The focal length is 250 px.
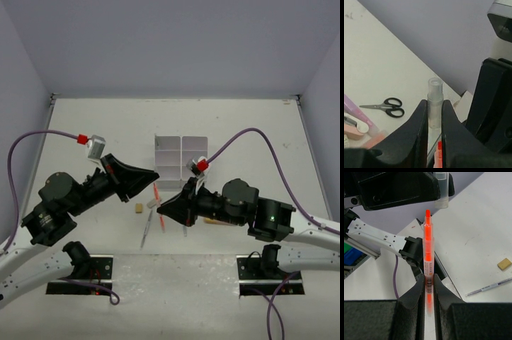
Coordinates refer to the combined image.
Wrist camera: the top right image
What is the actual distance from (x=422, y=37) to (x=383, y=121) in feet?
1.20

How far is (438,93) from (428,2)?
71.4 centimetres

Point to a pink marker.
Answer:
[354, 110]

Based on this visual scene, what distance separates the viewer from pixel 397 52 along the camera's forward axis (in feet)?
2.62

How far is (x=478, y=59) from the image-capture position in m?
0.80

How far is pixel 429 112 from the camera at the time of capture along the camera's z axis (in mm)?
135

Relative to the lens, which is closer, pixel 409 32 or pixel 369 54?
pixel 369 54

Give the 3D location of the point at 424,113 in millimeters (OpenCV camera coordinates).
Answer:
(-2, 15, 122)

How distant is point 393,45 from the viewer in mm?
811

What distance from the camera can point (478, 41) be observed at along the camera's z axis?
77.8 centimetres

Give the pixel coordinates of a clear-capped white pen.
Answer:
[435, 94]

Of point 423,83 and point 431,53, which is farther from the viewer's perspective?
point 431,53

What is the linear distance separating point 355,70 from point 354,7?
280 mm

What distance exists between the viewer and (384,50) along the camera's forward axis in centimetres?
77.3

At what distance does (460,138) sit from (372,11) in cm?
88.3

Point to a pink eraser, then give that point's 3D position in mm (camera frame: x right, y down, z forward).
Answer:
(345, 128), at (-164, 89, 510)

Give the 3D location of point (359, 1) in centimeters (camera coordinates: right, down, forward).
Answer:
(-24.9, -29.8, 90.2)

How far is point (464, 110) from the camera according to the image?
2.616 feet

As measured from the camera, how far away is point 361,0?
2.945ft

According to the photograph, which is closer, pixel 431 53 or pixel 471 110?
pixel 471 110
